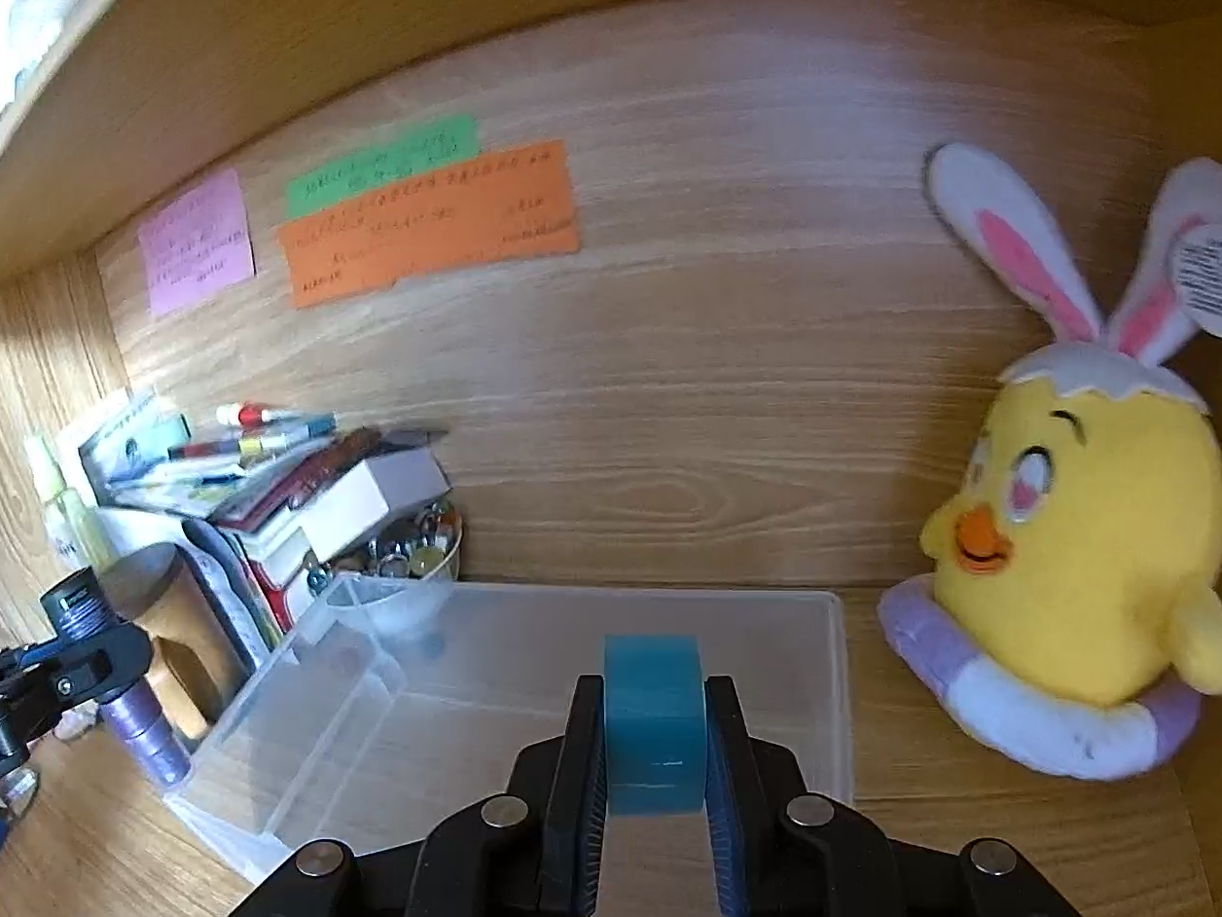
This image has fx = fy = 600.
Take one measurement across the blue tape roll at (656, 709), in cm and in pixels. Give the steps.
Actual span: about 3.6 cm
Edges: (653, 635), (658, 813)
Apparent span = sqrt((658 - 653)^2 + (813 - 635)^2) = 178 px
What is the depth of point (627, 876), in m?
0.225
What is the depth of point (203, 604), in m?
0.296
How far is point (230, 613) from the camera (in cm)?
32.1
